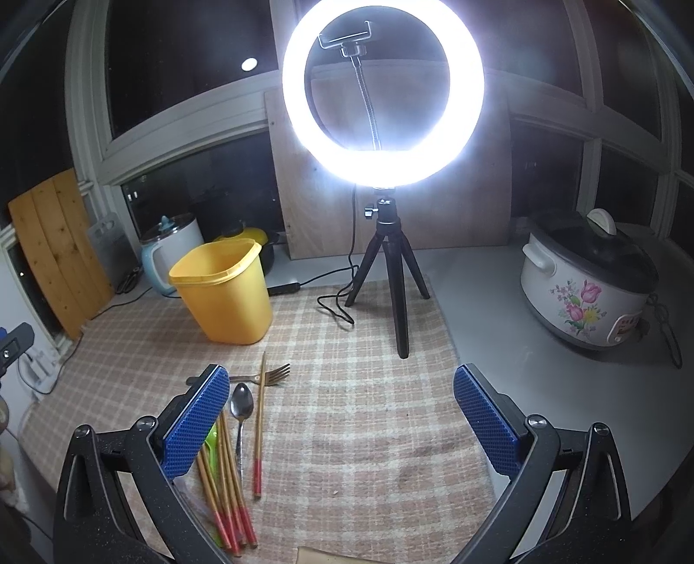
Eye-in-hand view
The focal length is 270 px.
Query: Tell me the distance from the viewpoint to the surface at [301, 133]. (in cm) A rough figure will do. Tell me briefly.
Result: 31 centimeters.
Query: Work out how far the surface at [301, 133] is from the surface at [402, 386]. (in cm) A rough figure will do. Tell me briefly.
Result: Somewhere around 36 centimeters.
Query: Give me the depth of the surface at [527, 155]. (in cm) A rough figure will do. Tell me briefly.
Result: Estimated at 51 centimeters.
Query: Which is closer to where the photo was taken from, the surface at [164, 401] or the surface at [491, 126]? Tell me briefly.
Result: Going with the surface at [164, 401].
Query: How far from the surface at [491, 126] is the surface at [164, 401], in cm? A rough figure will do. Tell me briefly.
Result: About 81 centimeters, straight-line.
